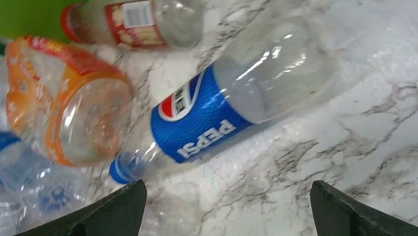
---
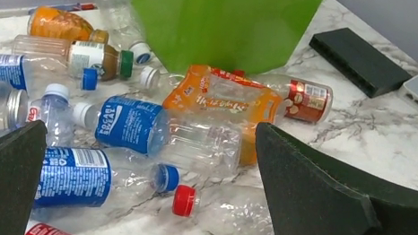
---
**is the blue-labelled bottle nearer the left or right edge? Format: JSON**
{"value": "left"}

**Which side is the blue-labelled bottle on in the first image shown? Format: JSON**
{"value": "left"}

